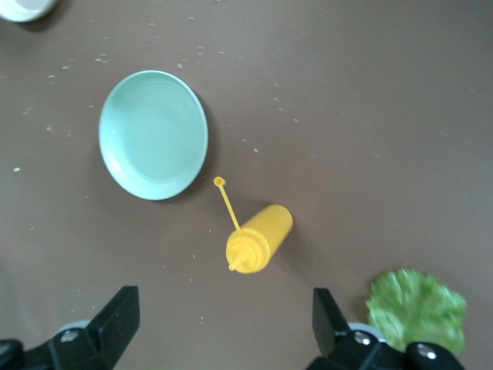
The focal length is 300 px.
(1) Should a planner that only sees the left half of the picture be able to grasp the lettuce?
Solution: no
(2) Seen from the wrist camera, should the robot steer its gripper left or right to retreat from the lettuce?
Solution: left
